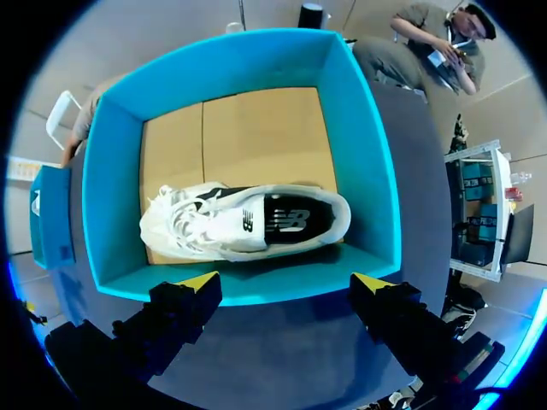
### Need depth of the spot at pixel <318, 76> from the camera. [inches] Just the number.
9.5

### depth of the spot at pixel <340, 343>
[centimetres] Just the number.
28.1

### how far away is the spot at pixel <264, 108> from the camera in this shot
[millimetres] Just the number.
270

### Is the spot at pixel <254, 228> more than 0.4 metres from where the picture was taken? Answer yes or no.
no

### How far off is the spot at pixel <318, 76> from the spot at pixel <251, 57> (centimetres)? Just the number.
12.0

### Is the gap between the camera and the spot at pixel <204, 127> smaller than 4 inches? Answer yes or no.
no

